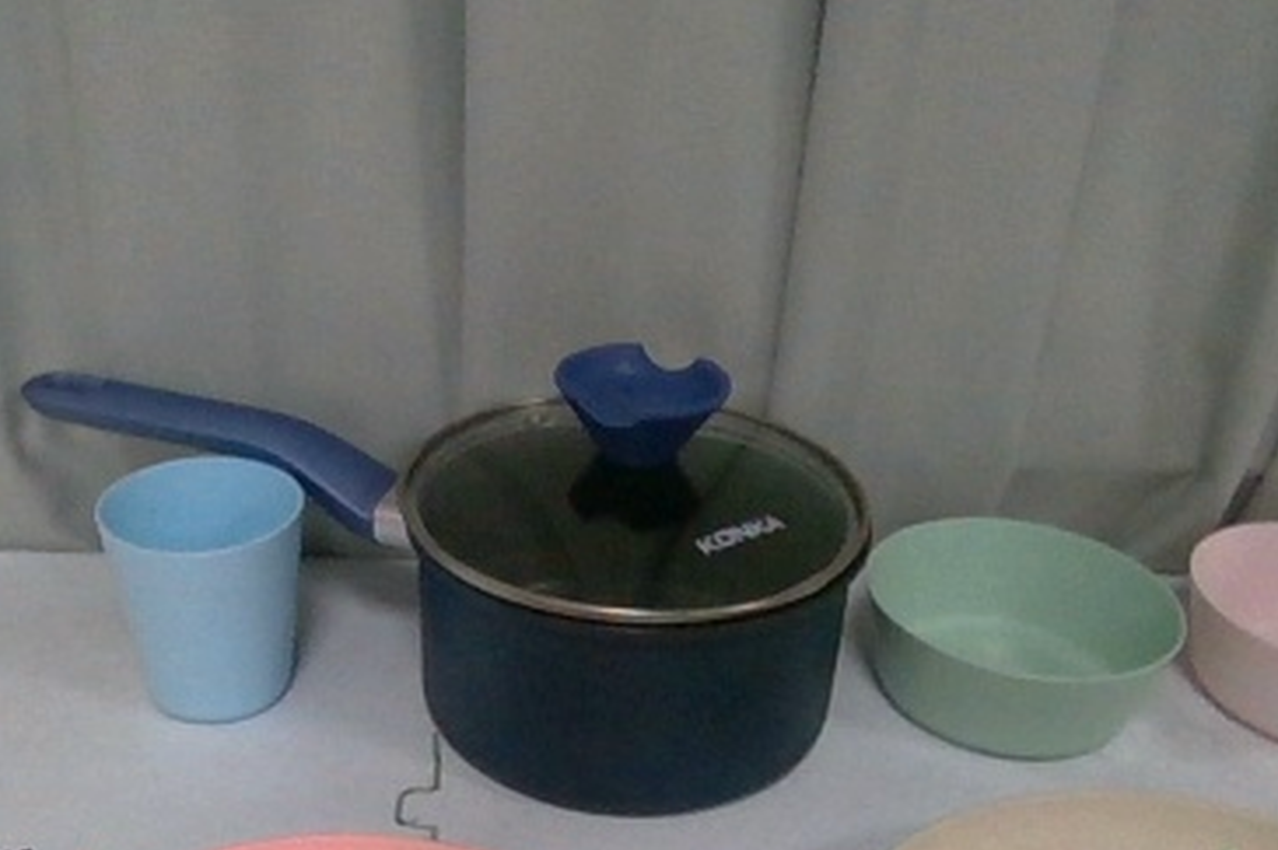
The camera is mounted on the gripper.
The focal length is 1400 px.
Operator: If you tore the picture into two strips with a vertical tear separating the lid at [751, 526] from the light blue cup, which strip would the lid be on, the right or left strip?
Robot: right
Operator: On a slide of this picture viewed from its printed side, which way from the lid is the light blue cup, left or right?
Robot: left
